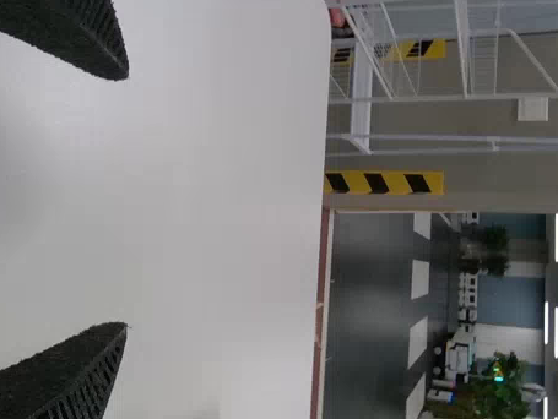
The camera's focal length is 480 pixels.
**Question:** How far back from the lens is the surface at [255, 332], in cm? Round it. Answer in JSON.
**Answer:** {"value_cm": 44}

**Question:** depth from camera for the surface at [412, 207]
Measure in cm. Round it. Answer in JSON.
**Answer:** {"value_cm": 267}

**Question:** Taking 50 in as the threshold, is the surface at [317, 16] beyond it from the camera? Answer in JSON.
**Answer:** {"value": false}

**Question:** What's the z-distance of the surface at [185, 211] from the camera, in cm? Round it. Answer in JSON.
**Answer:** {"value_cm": 34}

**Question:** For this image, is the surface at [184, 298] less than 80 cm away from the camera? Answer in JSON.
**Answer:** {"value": true}

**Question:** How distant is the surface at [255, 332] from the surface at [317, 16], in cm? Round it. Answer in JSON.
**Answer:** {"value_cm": 37}

